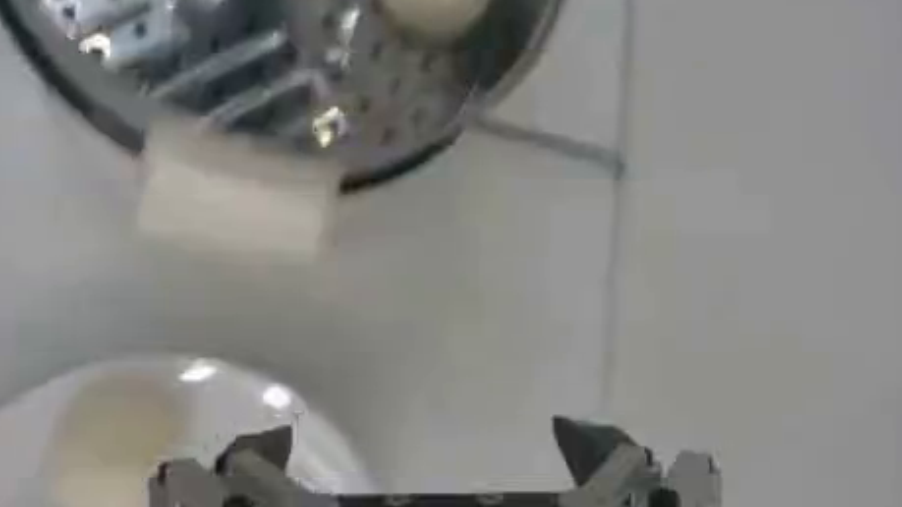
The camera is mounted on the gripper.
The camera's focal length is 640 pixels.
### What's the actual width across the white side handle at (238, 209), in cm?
The width across the white side handle at (238, 209) works out to 5.4 centimeters.

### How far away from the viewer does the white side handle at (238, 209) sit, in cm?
Seen from the camera, the white side handle at (238, 209) lies at a depth of 28.0 centimeters.

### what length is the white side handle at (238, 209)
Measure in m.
At its longest, the white side handle at (238, 209) measures roughly 0.083 meters.

